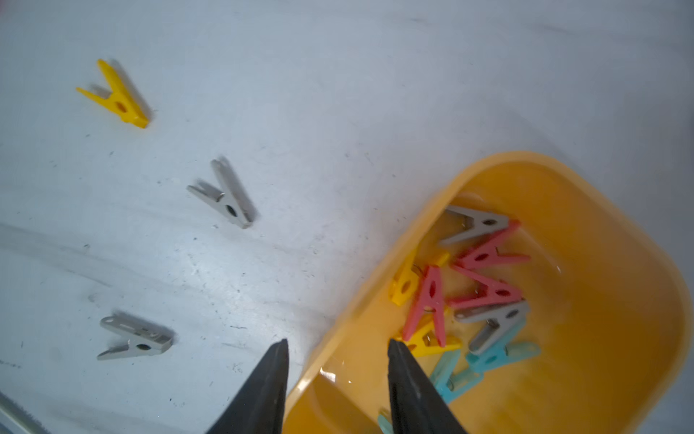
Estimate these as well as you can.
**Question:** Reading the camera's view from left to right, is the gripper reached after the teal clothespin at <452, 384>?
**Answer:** no

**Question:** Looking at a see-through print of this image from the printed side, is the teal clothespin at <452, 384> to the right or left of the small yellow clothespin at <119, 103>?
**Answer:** right

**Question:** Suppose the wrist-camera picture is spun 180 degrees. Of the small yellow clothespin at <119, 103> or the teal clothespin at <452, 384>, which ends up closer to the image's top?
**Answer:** the teal clothespin

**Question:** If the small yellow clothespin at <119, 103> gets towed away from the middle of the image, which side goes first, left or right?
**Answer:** left

